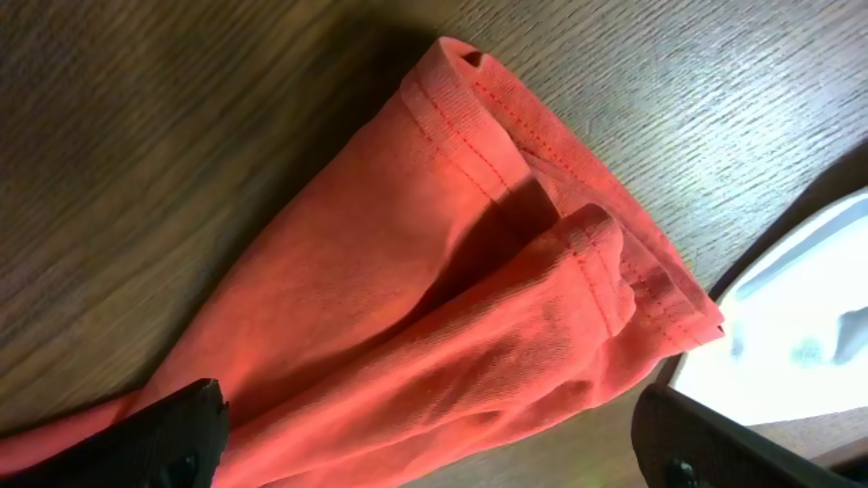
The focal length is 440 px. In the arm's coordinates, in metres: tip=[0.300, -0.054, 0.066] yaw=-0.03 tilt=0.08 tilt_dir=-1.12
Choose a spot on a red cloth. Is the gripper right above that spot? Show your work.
Red cloth: at (459, 293)
Where the gripper would land: (424, 267)
Offset right in the picture ≈ 0.011 m
Offset up in the picture ≈ -0.012 m
Picture right, in the arm's axes = (cos(yaw), sin(yaw)) = (cos(-0.03), sin(-0.03)) = (1.000, -0.030)
Picture up, in the arm's axes = (-sin(yaw), cos(yaw)) = (0.030, 1.000)
Move = offset right · picture right + offset up · picture up = 0.011 · (1.000, -0.030) + (-0.012) · (0.030, 1.000) = (0.011, -0.012) m
New position = tip + move = (0.300, -0.054) + (0.011, -0.012) = (0.311, -0.066) m
Length of the move = √(0.011² + (-0.012)²) = 0.016 m
Lined up (within 0.02 m)? 0.016 < 0.02, so yes
